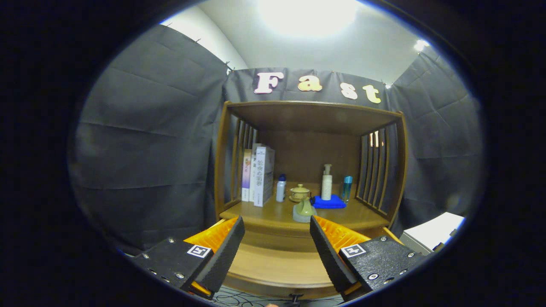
**What depth does the camera see the slim blue bottle at pixel (x=347, y=187) at?**
Roughly 53.2 cm

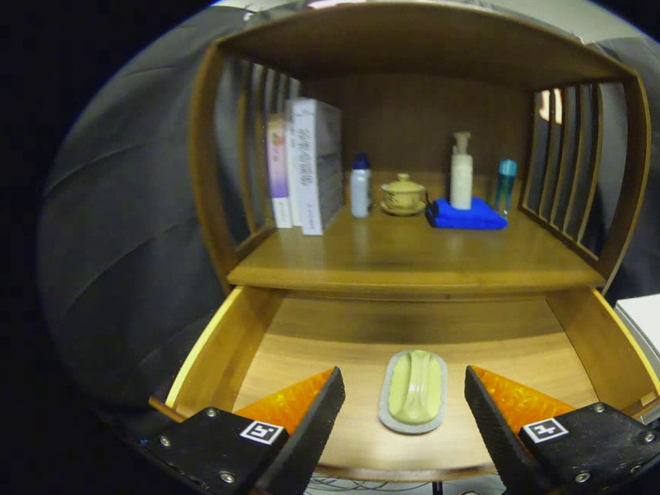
**What depth does the camera see the drawer at pixel (x=232, y=348) at?**
Roughly 29.4 cm

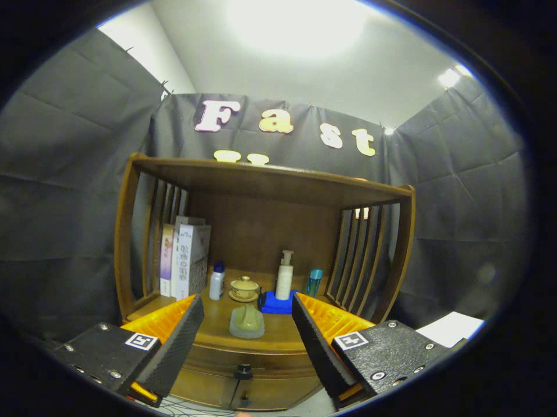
**What depth does the camera see the pump bottle at pixel (x=285, y=277) at?**
Roughly 52.7 cm

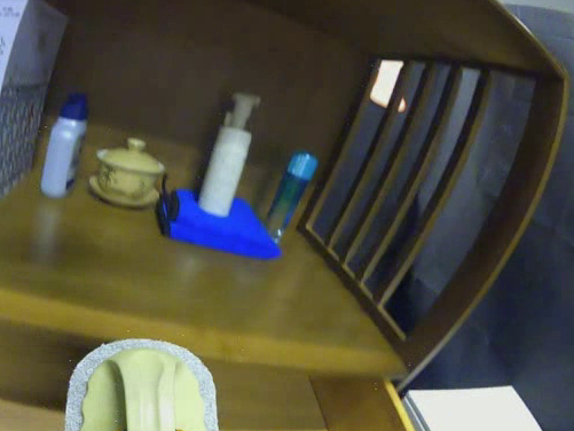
**What depth does the camera see the blue cap at pixel (x=75, y=107) at?**
Roughly 33.8 cm

